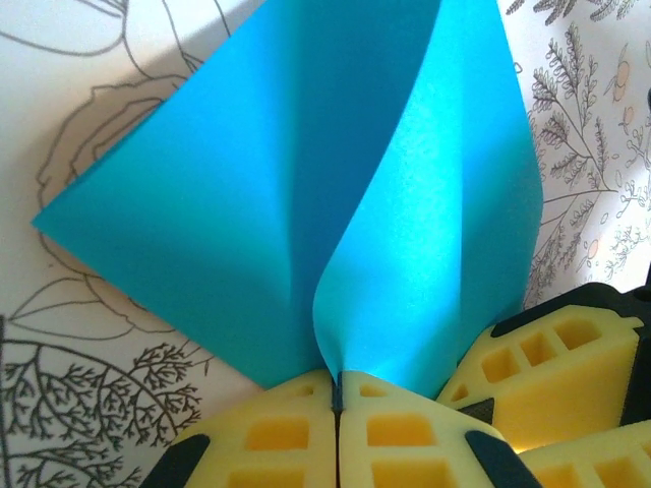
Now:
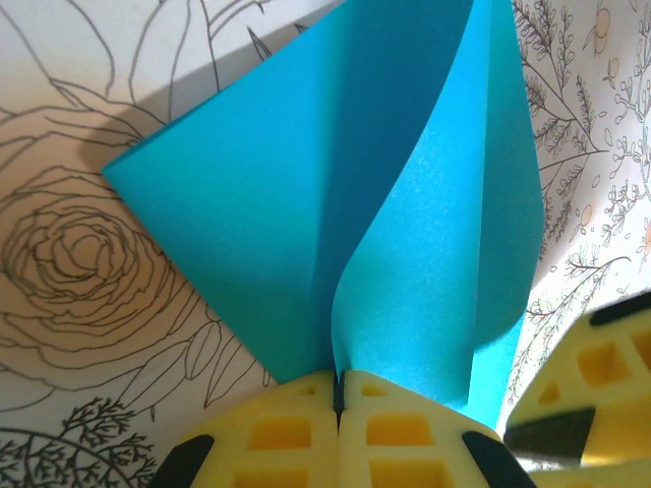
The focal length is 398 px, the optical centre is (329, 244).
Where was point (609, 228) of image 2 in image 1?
[612, 265]
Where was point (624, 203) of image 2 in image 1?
[626, 244]
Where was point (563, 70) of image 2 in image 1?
[585, 111]
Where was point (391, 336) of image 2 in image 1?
[418, 329]
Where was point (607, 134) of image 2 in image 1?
[618, 176]
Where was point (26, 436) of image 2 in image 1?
[103, 367]
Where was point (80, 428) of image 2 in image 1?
[146, 369]
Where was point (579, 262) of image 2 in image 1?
hidden
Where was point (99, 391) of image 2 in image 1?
[167, 337]
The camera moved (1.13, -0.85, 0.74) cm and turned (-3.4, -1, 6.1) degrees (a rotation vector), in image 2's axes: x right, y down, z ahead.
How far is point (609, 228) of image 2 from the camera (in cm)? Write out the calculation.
Same point in image 1: (612, 265)
Lens distortion: small
Without the rotation = (612, 265) rotated by (3.4, 1, -6.1) degrees = (622, 211)
Parallax in y = 211 - 228 = -17 px
Pixels from centre = 211 - 244 = -33 px
Depth = (focal length · move down - pixels from centre · move ahead) / parallax = (398 · (-0.85) - (-33) · 0.74) / (-17) = (-338.3 - (-24.42)) / (-17) = -313.88 / (-17) = 18.5 cm
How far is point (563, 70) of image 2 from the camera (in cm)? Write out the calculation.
Same point in image 1: (585, 111)
Lens distortion: small
Without the rotation = (585, 111) rotated by (3.4, 1, -6.1) degrees = (584, 54)
Parallax in x = 584 - 563 = 21 px
Pixels from centre = 584 - 329 = 255 px
Depth = (focal length · move right - pixels from centre · move ahead) / parallax = (398 · 1.13 - 255 · 0.74) / 21 = (449.74 - 188.7) / 21 = 261.04 / 21 = 12.4 cm
